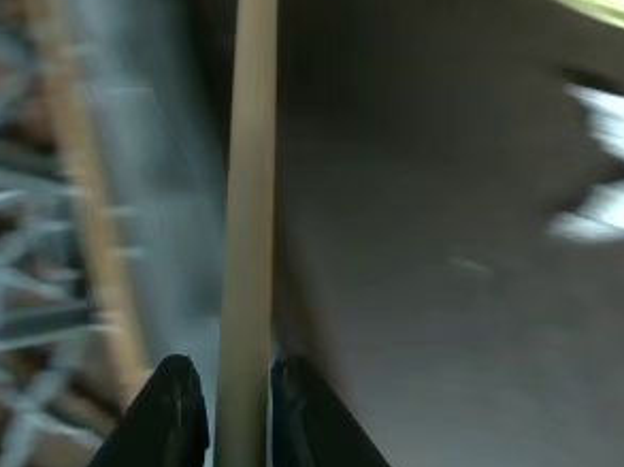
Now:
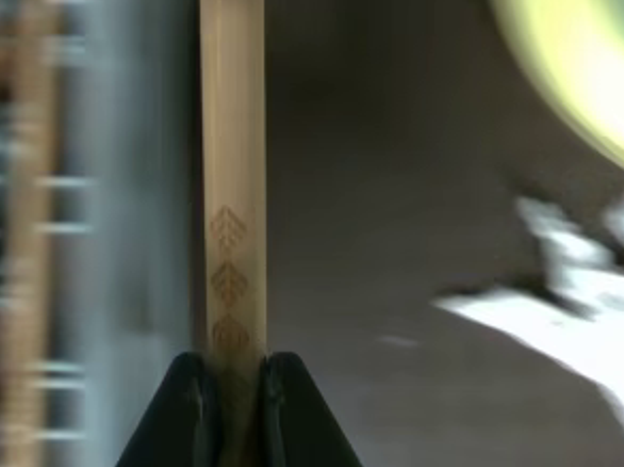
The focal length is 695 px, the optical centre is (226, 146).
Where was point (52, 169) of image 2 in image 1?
[109, 201]
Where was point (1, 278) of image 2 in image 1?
[92, 307]
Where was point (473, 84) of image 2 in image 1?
[470, 4]
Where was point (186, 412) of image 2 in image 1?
on the gripper
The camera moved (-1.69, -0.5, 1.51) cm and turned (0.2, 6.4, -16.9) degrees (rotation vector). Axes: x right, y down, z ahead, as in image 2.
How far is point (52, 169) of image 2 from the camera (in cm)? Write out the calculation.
Match in image 1: (109, 201)
Lens distortion: small
Without the rotation = (109, 201) rotated by (-0.2, -6.4, 16.9) degrees = (17, 156)
Disparity in x = 17 − 52 = -35 px
Pixels from centre = 17 − 226 = -209 px
Depth = (focal length × move right − pixels from centre × move ahead) / disparity = (695 × (-1.69) − (-209) × 1.51) / (-35) = (-1174.55 − (-315.59)) / (-35) = -858.96 / (-35) = 24.5 cm
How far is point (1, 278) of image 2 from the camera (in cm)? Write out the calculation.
Match in image 1: (92, 307)
Lens distortion: small
Without the rotation = (92, 307) rotated by (-0.2, -6.4, 16.9) degrees = (-33, 256)
Disparity in x = -33 − 1 = -34 px
Pixels from centre = -33 − 226 = -259 px
Depth = (focal length × move right − pixels from centre × move ahead) / disparity = (695 × (-1.69) − (-259) × 1.51) / (-34) = (-1174.55 − (-391.09)) / (-34) = -783.46 / (-34) = 23.0 cm
